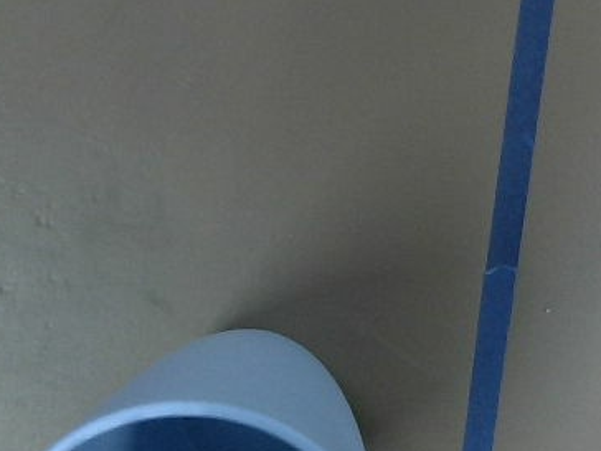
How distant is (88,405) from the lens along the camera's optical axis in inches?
9.90

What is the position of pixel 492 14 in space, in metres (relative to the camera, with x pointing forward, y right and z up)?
(0.230, 0.057, 0.063)

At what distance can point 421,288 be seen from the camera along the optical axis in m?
0.241

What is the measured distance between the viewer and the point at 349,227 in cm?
24.0

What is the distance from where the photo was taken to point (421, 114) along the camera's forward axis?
0.235 m

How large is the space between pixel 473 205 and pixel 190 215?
8.8 cm

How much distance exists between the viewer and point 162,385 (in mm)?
171

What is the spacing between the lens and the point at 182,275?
24.5 centimetres

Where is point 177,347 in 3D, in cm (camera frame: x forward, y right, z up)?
(24.7, -3.9, -3.9)

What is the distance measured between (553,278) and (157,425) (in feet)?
0.434

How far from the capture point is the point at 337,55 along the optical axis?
234 mm

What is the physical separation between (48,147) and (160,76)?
0.135 feet

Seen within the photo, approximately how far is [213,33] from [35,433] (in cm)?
14.0

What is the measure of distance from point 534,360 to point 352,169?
85mm

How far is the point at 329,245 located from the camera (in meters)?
0.241

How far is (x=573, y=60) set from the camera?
0.230 m

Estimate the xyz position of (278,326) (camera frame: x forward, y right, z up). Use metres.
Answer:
(0.245, -0.007, -0.032)

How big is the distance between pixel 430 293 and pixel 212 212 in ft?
0.239
